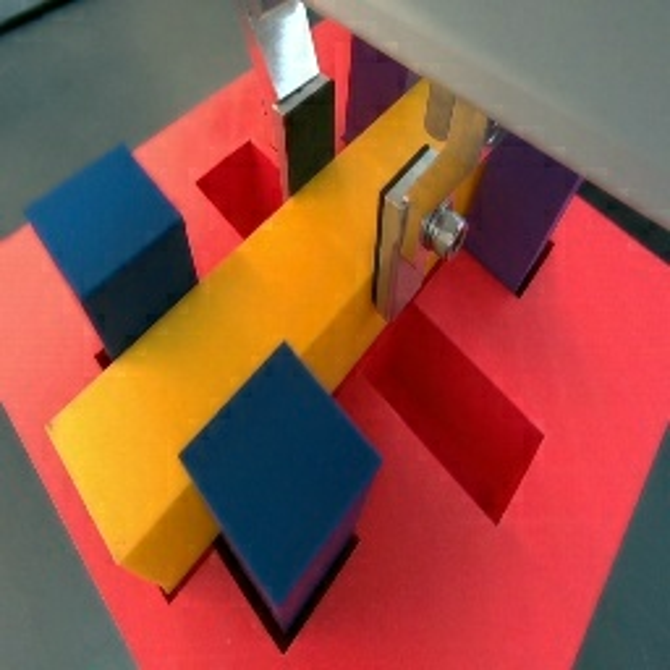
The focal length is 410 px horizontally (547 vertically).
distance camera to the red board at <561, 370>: 0.159 m.
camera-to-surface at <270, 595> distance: 0.074 m.
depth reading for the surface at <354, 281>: 0.126 m.
